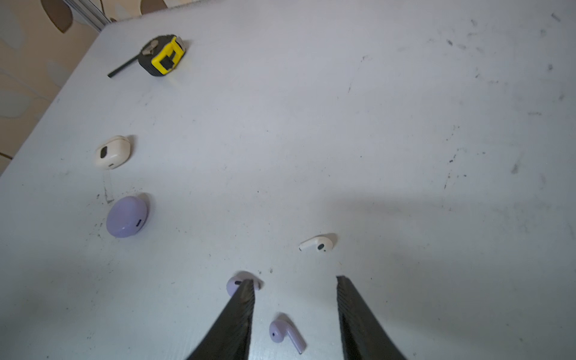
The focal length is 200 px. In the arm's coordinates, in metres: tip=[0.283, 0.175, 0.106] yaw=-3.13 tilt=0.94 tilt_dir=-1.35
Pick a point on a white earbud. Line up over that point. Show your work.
White earbud: at (321, 243)
Going straight down, the gripper lands at: (323, 286)
Error right in the picture ≈ 0.001 m
Error up in the picture ≈ 0.033 m
Picture right, in the arm's axes = (cos(yaw), sin(yaw)) = (cos(-3.13), sin(-3.13)) = (-1.000, -0.012)
Picture up, in the arm's axes = (-sin(yaw), cos(yaw)) = (0.012, -1.000)
Move = error right × picture right + error up × picture up = 0.001 × (-1.000, -0.012) + 0.033 × (0.012, -1.000) = (-0.001, -0.033) m
Goal = tip + move = (0.283, 0.175) + (-0.001, -0.033) = (0.282, 0.142) m
Length of the move = √((-0.001)² + (-0.033)²) = 0.033 m
Lined up already (within 0.02 m)? 0.033 ≥ 0.02, so no
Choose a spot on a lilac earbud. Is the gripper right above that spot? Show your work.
Lilac earbud: at (280, 328)
Going straight down, the gripper lands at: (323, 286)
Error right in the picture ≈ -0.036 m
Error up in the picture ≈ -0.031 m
Picture right, in the arm's axes = (cos(yaw), sin(yaw)) = (cos(-3.13), sin(-3.13)) = (-1.000, -0.012)
Picture up, in the arm's axes = (-sin(yaw), cos(yaw)) = (0.012, -1.000)
Move = error right × picture right + error up × picture up = -0.036 × (-1.000, -0.012) + (-0.031) × (0.012, -1.000) = (0.036, 0.031) m
Goal = tip + move = (0.283, 0.175) + (0.036, 0.031) = (0.319, 0.206) m
Length of the move = √(0.036² + 0.031²) = 0.048 m
Lined up (within 0.02 m)? 0.048 ≥ 0.02, so no
